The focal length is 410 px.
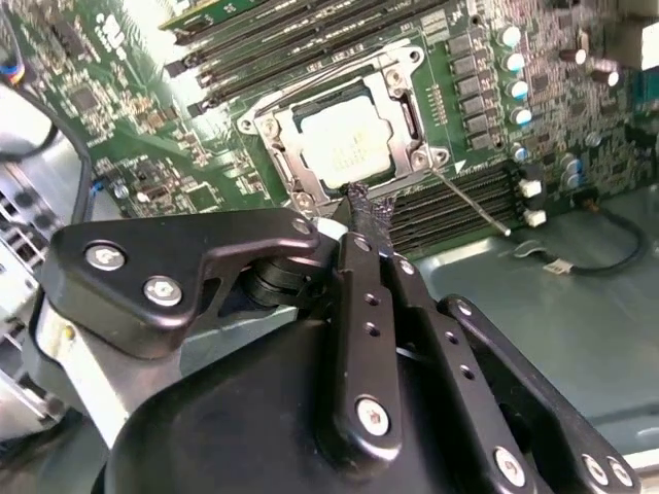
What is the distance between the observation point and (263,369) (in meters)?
0.070

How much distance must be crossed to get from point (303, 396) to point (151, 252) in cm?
3.9

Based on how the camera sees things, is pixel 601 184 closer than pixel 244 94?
No

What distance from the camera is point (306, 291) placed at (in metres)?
0.113

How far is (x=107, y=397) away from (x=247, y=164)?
183 mm

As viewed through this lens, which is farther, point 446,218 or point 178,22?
point 446,218

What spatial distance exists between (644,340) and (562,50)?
14.1cm

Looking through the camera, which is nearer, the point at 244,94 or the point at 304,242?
the point at 304,242

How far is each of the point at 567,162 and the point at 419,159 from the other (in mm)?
83

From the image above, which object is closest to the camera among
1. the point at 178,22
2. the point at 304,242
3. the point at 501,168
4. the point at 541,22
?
the point at 304,242

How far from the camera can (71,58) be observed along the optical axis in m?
0.204

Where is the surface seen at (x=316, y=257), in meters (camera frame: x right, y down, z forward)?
(-0.003, 0.004, 0.114)

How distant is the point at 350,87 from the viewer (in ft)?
0.683

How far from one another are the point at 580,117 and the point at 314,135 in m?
0.144

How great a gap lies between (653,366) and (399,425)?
153mm

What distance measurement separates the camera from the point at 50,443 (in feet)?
0.796

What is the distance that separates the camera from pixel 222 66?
0.664ft

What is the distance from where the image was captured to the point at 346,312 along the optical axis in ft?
0.278

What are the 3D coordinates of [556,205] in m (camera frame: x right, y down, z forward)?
(0.139, -0.024, 0.246)

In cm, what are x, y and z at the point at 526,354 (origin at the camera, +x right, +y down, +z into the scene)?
(9.1, 5.0, 18.5)

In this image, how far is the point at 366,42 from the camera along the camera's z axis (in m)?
0.199

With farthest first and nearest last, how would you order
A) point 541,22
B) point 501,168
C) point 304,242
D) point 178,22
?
point 501,168
point 541,22
point 178,22
point 304,242

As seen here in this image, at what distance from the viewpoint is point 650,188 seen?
0.237 m
